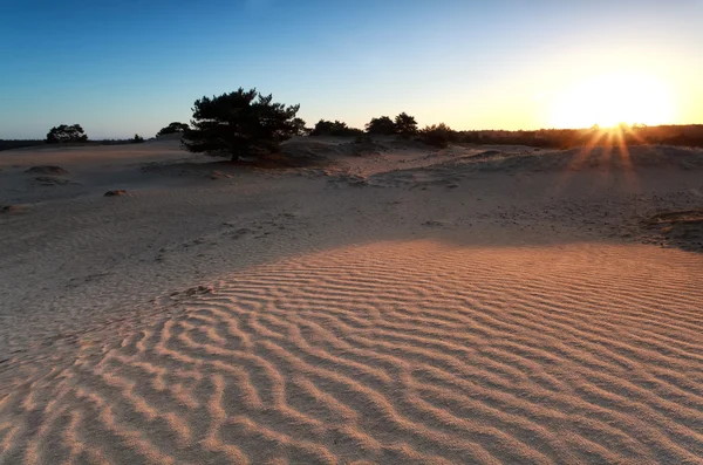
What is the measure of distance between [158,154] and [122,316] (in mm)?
25110

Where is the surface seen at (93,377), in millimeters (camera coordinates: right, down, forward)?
(-2225, 1251, 3828)

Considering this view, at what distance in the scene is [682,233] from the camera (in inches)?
338

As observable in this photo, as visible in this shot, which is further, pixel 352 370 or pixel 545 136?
pixel 545 136

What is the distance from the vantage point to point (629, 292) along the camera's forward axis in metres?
5.16

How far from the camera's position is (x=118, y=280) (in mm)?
7953

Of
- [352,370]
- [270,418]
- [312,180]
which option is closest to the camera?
[270,418]

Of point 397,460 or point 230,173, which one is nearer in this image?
point 397,460

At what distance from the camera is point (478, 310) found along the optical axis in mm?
4602

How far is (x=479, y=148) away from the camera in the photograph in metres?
33.8

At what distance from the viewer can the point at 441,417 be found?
2805 millimetres

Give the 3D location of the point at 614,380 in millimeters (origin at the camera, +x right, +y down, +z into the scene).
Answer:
(1855, 1041, 3135)

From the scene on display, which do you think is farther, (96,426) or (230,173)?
(230,173)

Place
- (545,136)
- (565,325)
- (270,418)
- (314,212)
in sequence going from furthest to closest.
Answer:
(545,136), (314,212), (565,325), (270,418)

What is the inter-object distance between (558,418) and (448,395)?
687mm

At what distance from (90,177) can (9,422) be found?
1905 cm

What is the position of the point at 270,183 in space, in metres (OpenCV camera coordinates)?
(-3.31, -2.00, 18.06)

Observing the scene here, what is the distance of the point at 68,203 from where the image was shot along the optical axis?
14430 millimetres

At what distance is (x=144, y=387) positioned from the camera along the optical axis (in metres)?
3.54

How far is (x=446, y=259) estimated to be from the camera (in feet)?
23.6

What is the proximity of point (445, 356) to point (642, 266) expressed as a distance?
4623 mm

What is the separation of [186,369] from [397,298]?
2.43m

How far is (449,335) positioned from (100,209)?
13.2 metres
